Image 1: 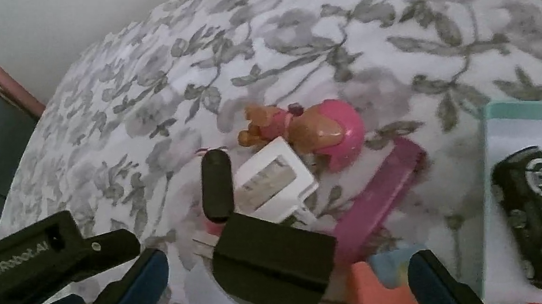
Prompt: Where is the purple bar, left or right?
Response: Right.

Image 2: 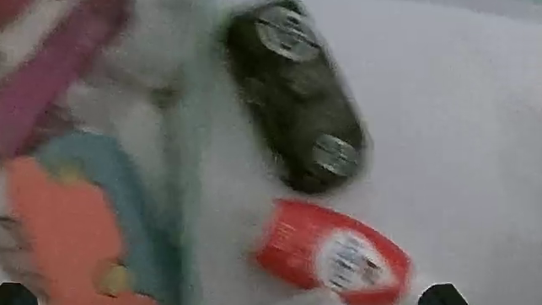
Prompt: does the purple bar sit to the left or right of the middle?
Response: Left.

